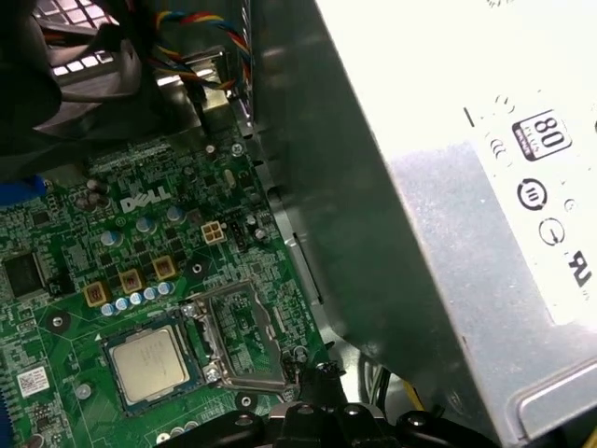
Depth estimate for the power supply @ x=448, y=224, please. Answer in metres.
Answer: About 0.070 metres
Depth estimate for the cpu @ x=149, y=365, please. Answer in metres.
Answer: About 0.188 metres
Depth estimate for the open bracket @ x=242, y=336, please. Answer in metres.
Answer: About 0.200 metres
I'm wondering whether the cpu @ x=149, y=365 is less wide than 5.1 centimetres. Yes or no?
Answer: Yes
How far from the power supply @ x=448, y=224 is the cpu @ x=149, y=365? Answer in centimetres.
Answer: About 17.3 centimetres
